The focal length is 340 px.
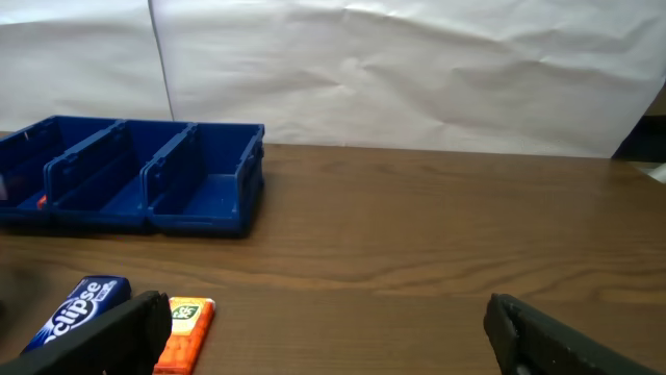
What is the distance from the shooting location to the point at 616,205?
1.598ft

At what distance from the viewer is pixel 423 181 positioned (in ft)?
1.717

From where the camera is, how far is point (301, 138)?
1.977 feet

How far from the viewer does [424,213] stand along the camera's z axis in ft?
1.471

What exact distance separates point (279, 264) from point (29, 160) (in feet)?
1.129

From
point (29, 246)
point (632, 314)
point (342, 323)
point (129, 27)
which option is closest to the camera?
point (342, 323)

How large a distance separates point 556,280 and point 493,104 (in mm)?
324

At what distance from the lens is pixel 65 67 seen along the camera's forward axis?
1.790 feet

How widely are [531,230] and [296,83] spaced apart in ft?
1.294

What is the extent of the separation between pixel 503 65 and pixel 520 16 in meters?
0.069

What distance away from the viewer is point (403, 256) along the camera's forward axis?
1.221 ft

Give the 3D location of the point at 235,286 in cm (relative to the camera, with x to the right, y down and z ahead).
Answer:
(-9.1, 9.1, 32.4)

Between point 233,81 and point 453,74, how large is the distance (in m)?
0.349

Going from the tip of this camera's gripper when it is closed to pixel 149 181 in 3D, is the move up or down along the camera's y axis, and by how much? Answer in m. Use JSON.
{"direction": "up", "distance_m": 0.040}

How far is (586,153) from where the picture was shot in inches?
24.20

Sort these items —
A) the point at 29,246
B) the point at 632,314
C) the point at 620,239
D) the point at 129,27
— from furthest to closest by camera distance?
1. the point at 129,27
2. the point at 620,239
3. the point at 29,246
4. the point at 632,314

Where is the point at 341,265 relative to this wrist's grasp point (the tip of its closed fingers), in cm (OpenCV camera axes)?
(1.1, 4.7, 25.7)

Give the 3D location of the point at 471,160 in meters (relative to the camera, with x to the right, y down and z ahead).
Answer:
(0.247, -0.052, 0.596)

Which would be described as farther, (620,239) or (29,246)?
(620,239)

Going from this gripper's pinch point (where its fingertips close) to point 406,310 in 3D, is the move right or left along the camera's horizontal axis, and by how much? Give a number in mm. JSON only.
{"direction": "right", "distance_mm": 68}

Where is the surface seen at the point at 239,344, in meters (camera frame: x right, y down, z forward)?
(-0.073, 0.123, 0.272)

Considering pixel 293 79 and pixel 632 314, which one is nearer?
pixel 632 314

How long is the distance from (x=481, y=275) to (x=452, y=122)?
31.3 cm

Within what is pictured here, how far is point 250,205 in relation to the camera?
402mm

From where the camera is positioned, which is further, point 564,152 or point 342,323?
point 564,152

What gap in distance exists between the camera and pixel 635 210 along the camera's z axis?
47.8 centimetres

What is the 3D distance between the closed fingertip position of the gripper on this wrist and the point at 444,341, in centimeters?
22.7
